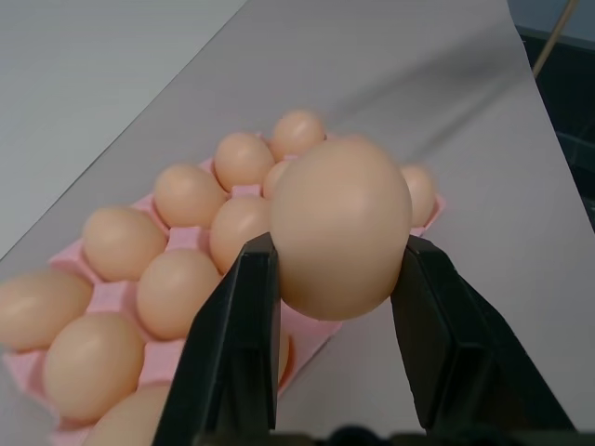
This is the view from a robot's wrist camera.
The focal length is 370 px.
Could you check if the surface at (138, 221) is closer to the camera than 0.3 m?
Yep
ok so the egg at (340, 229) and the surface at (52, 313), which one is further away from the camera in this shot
surface at (52, 313)
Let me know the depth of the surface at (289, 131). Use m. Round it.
0.25
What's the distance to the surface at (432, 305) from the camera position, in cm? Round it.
7
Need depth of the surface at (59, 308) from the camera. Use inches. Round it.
7
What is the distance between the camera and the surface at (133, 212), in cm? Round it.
20
